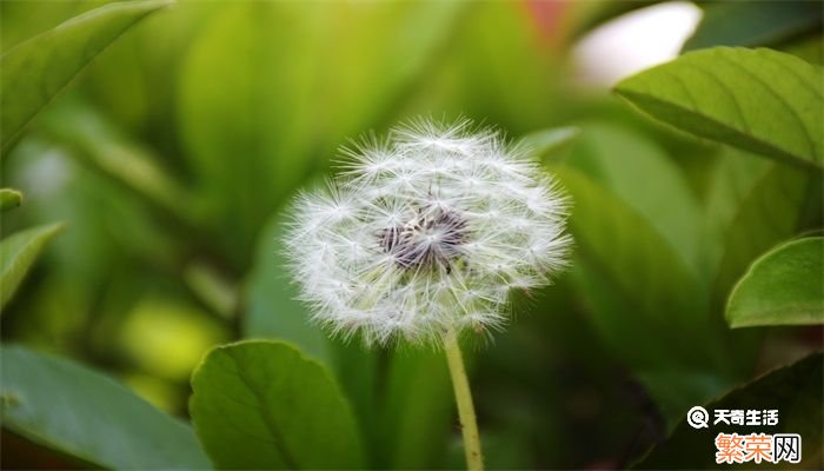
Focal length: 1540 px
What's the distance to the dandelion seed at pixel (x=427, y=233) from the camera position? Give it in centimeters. Approximately 24 centimeters.
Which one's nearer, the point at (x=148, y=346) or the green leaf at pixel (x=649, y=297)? Going with the green leaf at pixel (x=649, y=297).
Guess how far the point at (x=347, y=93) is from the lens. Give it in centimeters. 36 centimeters or so.
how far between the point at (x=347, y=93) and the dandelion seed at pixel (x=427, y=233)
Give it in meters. roughly 0.13 meters
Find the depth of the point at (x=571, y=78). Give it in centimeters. The point at (x=571, y=78) sits about 41 centimeters away.
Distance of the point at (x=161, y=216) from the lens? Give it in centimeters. I'd say 37 centimeters.
